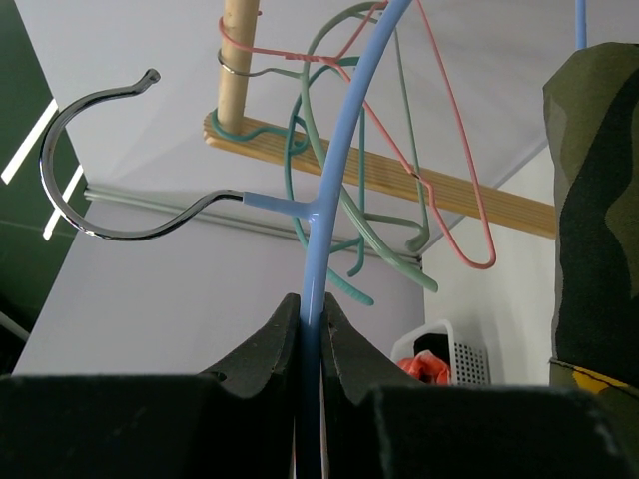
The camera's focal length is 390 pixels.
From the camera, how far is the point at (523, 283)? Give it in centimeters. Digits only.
71.9

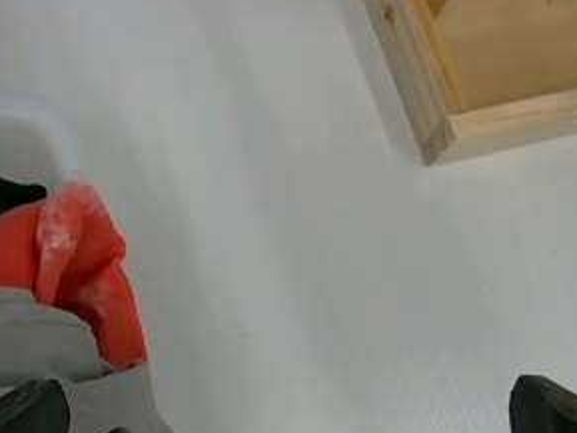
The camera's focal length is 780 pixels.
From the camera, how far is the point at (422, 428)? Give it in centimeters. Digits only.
49.7

